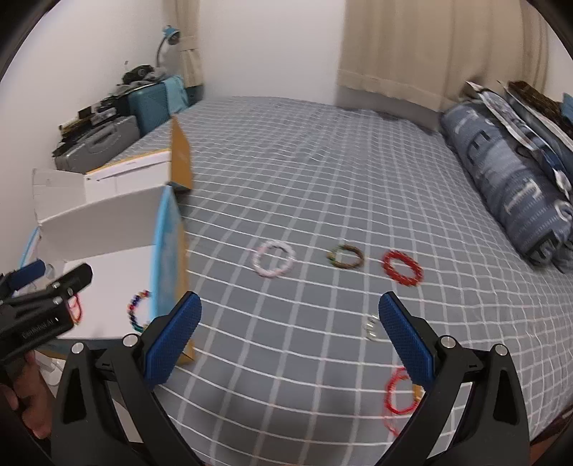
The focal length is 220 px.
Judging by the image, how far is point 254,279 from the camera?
32.2 cm

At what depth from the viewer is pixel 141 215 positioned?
0.304 m

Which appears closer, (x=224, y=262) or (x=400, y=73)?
(x=224, y=262)

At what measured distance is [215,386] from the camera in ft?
0.665

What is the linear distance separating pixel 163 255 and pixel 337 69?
3.769 feet

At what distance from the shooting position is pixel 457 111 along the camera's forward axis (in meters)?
0.710

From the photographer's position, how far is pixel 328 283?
324 mm

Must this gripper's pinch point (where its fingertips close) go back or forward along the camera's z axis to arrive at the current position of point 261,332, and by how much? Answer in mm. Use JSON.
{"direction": "forward", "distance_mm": 135}

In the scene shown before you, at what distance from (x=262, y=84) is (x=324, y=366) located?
4.261ft

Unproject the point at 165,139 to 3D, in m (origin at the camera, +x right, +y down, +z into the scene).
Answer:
(-0.543, -0.403, 0.772)

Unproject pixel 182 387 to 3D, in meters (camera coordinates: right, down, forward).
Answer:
(-0.133, 0.187, 0.195)

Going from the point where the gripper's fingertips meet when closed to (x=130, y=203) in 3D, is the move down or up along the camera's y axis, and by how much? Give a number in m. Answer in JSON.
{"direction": "up", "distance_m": 0.084}

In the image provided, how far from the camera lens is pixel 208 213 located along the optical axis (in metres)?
0.429

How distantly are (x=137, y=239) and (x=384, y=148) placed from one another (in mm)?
856

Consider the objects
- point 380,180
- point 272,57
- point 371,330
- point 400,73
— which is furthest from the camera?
point 272,57

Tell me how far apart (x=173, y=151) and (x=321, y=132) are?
2.225 ft

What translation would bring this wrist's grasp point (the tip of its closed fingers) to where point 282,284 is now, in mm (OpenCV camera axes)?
(-16, 39, 190)

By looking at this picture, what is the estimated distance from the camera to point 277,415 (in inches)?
7.15

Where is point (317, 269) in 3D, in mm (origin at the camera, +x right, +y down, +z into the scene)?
(40, 57, 343)

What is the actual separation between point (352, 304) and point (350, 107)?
3.530 ft

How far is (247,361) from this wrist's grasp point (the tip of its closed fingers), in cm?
16.9

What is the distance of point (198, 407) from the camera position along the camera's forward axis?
0.179 meters

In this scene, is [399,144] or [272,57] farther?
[272,57]

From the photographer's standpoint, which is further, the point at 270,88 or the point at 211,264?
the point at 270,88

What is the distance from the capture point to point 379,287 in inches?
12.62

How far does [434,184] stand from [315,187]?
0.429m

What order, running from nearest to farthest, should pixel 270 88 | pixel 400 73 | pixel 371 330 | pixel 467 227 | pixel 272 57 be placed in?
pixel 371 330
pixel 467 227
pixel 400 73
pixel 272 57
pixel 270 88
